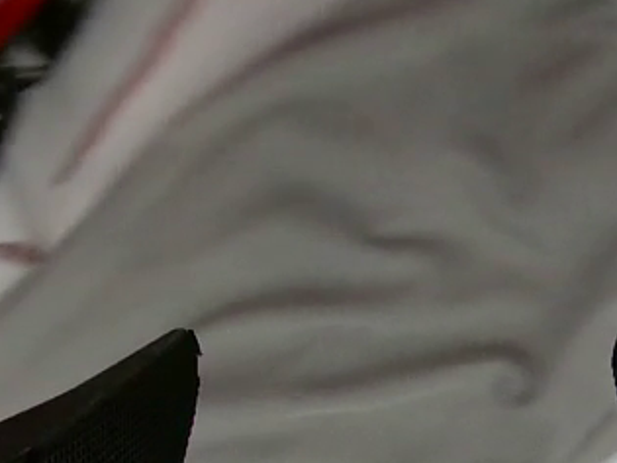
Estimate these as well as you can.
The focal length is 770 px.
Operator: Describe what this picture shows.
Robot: A blurry close-up of wrinkled grey fabric, with paler material at the upper left and a dark gripper finger at the lower left.
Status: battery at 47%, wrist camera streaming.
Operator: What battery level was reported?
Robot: 47%
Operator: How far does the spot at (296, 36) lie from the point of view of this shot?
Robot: 28cm
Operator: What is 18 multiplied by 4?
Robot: It's 72.
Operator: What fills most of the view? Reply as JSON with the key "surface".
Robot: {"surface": "wrinkled cloth"}
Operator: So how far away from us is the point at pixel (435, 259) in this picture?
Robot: 27cm
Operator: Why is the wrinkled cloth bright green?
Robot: The wrinkled cloth isn't green; it is grey.
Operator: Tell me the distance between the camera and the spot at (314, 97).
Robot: 28cm
